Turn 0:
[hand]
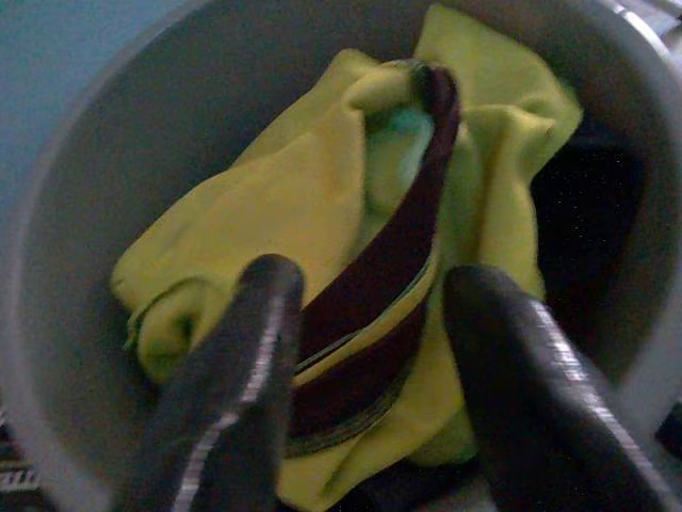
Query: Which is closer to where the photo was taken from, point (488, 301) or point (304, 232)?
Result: Point (488, 301).
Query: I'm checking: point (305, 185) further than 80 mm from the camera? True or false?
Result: True.
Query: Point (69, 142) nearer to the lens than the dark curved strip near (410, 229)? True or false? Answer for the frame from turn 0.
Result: False.
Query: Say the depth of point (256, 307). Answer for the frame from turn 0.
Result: About 74 mm.
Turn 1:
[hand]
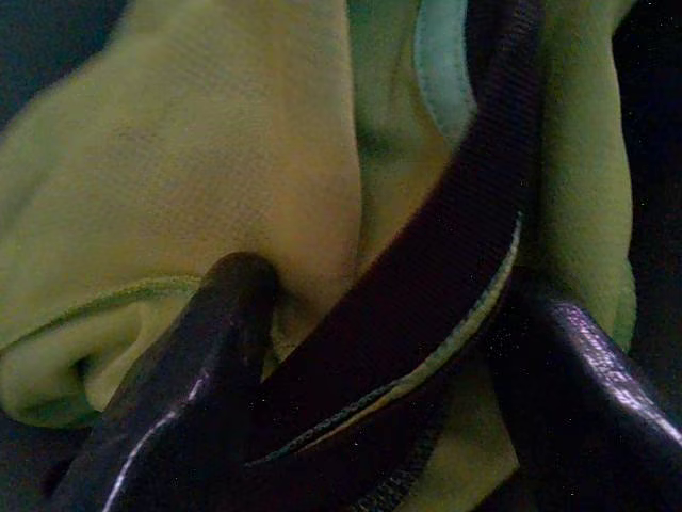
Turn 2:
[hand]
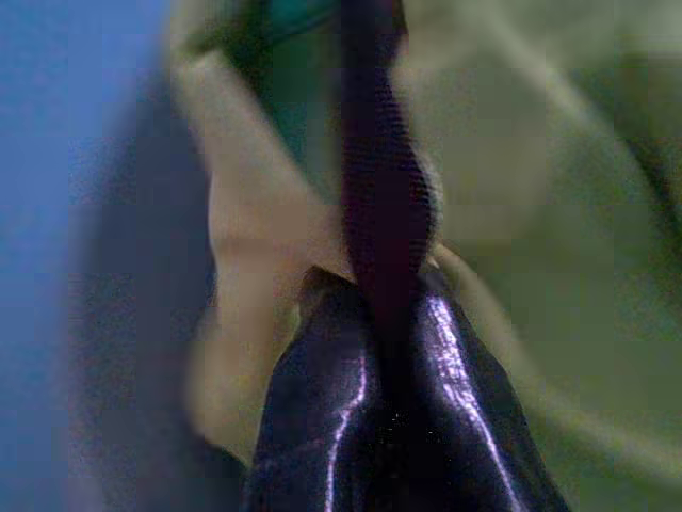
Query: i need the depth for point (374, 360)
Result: About 60 mm.
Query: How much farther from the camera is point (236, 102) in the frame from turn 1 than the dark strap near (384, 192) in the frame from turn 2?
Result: 27 mm.
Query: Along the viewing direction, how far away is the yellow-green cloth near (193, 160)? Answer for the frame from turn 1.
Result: About 90 mm.
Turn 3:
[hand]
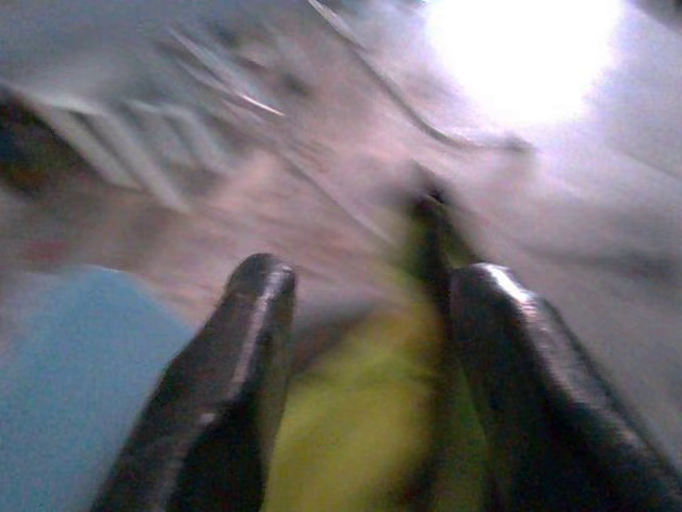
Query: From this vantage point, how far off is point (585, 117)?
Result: About 1037 mm.
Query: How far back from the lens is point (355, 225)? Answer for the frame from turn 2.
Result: About 64 mm.
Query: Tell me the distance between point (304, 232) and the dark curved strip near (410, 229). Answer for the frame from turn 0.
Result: About 53 mm.
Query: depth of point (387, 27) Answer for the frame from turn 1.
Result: About 77 mm.
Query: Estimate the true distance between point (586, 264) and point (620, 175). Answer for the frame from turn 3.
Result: About 234 mm.
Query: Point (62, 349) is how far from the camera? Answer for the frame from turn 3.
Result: About 292 mm.
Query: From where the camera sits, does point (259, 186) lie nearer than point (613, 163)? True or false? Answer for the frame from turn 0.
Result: False.
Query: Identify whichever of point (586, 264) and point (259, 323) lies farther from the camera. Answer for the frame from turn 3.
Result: Point (586, 264).
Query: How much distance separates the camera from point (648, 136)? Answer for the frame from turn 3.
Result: About 941 mm.
